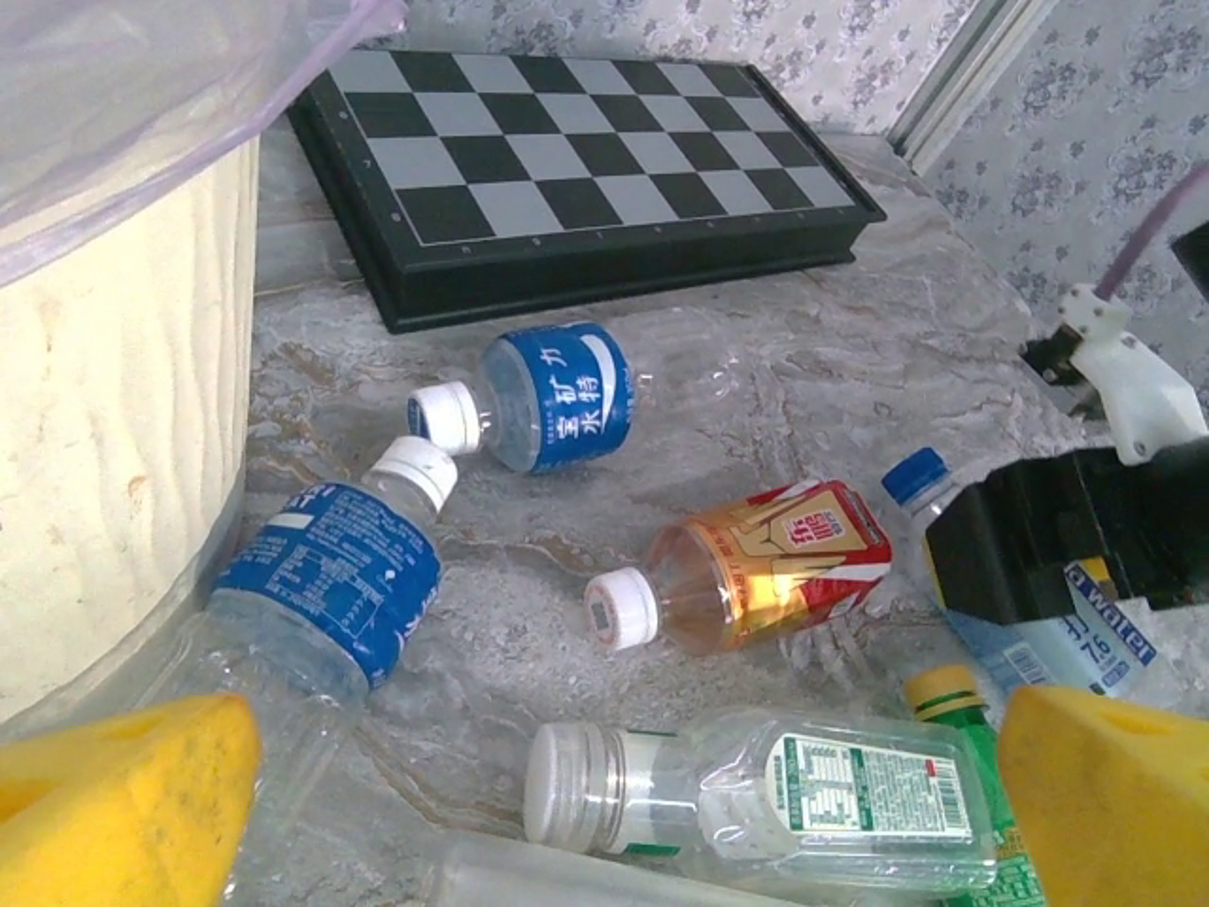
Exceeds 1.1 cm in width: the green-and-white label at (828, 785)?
yep
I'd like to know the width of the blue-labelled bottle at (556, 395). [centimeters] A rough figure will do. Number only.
6
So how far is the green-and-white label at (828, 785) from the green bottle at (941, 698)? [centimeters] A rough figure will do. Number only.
10
